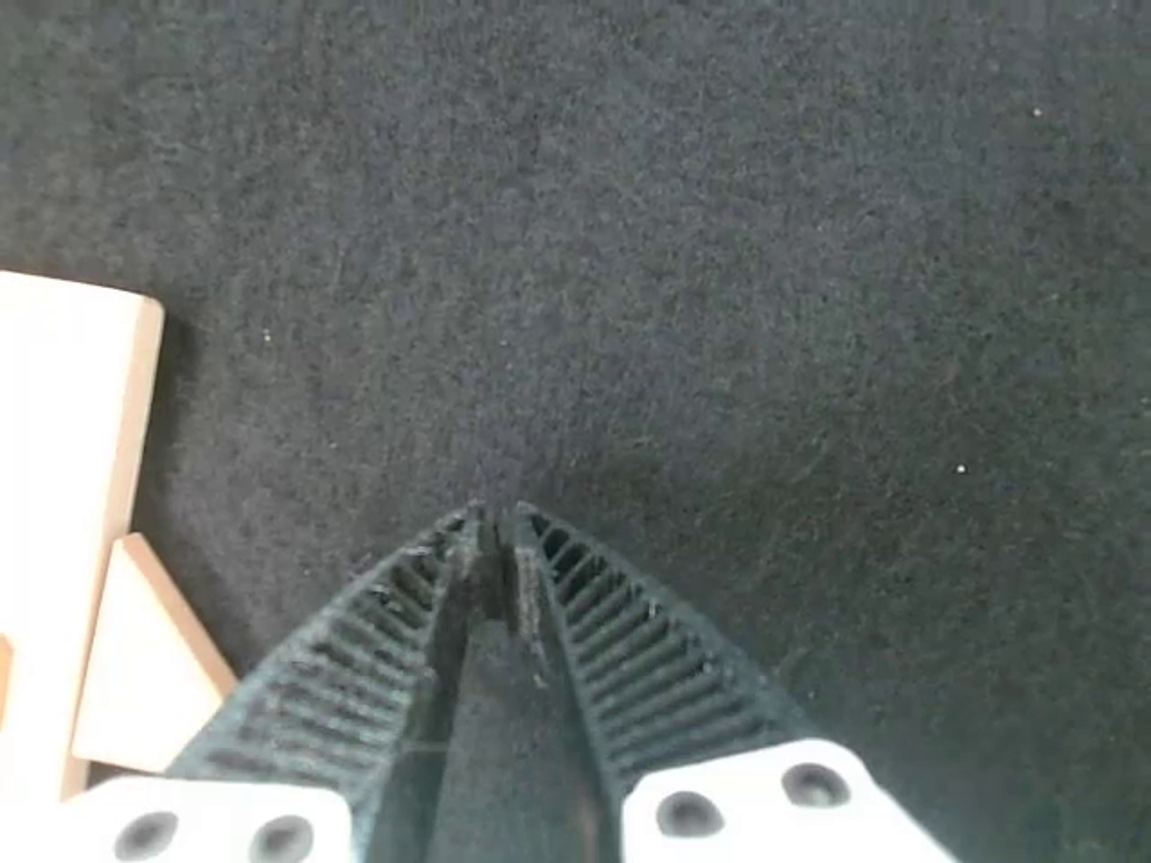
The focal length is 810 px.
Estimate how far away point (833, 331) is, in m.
0.139
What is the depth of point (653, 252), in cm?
13.9
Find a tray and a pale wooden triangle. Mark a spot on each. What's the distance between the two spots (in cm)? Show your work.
Tray: pixel (65, 450), depth ~ 13.0 cm
Pale wooden triangle: pixel (144, 664), depth ~ 13.0 cm
Offset across the image ~ 3.6 cm
Depth offset = 13.0 - 13.0 = 0.0 cm
Straight-line distance = sqrt(offset across the image**2 + depth offset**2) = sqrt(3.6**2 + 0.0**2) = 3.6 cm
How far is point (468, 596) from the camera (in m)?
0.114
